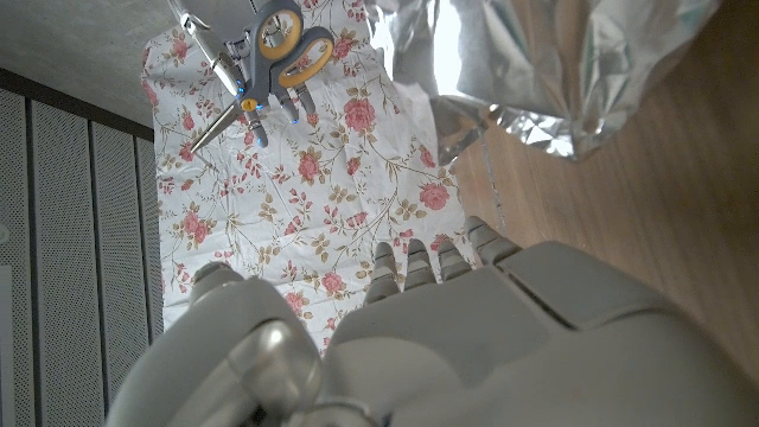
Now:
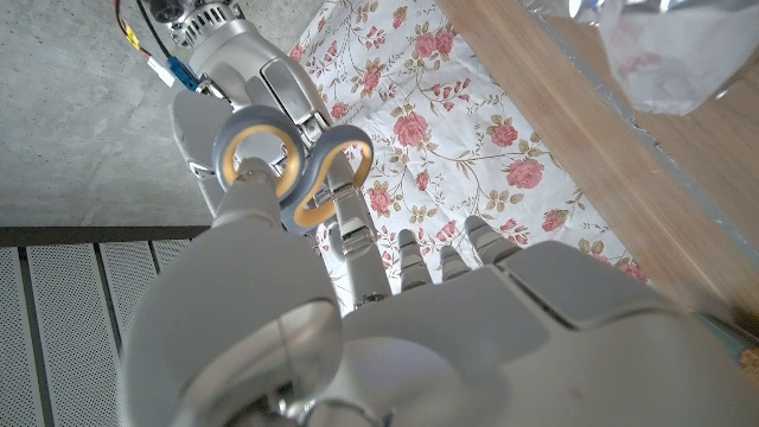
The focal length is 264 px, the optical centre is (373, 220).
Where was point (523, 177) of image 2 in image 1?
[432, 198]
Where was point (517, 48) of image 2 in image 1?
hidden
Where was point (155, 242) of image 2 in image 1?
[36, 103]
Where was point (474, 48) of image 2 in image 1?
hidden
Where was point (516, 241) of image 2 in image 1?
[407, 249]
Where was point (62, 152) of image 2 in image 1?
out of view
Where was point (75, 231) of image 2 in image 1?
out of view
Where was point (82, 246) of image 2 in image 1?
out of view
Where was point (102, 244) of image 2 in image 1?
out of view
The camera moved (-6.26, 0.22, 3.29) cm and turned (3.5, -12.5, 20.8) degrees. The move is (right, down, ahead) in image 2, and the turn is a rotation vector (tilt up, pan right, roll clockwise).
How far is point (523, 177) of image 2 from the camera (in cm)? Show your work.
Match in image 1: (432, 198)
Lens distortion: small
With the camera's turn undone = (432, 198) rotated by (-3.5, 12.5, -20.8) degrees = (485, 181)
Parallax in x = 485 - 523 = -38 px
Pixels from centre = 485 - 373 = 112 px
Depth = (focal length * move right - pixels from centre * move ahead) / parallax = (264 * (-6.26) - 112 * 3.29) / (-38) = (-1652.64 - 368.48) / (-38) = -2021.12 / (-38) = 53.2 cm
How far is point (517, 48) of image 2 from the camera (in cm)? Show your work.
Match in image 1: hidden, so can't triangulate
Depth ~ 38.4 cm
